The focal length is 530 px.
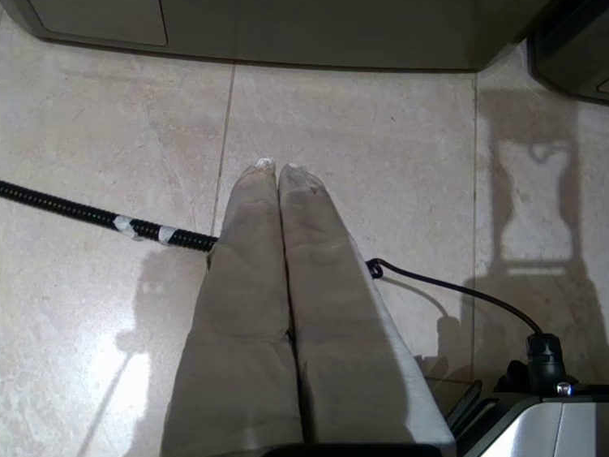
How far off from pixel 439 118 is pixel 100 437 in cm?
58.1

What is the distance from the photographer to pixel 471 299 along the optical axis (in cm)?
69.1

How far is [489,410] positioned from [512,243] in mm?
305

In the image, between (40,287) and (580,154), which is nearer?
(40,287)

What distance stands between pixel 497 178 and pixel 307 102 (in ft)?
0.87

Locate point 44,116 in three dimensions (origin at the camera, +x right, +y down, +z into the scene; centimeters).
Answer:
(-34.0, -14.7, 65.3)

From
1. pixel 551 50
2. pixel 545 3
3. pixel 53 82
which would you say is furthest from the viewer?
pixel 551 50

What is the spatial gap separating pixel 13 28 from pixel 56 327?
40.7 cm

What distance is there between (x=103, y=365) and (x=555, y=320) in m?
0.55

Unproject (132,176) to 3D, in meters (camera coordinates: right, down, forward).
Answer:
(-0.220, -0.067, 0.656)

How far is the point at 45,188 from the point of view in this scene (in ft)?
2.08

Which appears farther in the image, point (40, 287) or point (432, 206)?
point (432, 206)

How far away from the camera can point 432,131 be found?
72.9 cm

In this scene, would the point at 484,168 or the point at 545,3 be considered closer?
the point at 545,3

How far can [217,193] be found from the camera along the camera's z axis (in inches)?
26.38

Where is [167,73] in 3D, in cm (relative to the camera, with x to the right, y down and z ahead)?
(-18.4, -20.8, 69.0)

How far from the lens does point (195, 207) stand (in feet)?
2.17

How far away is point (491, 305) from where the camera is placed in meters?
0.69

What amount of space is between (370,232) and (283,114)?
0.623 ft

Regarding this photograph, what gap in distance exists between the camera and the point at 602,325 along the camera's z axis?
0.71 meters

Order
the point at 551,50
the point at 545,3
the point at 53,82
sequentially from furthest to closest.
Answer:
the point at 551,50 > the point at 53,82 > the point at 545,3

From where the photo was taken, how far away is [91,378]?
0.60m

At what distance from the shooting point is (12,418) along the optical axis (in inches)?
22.81
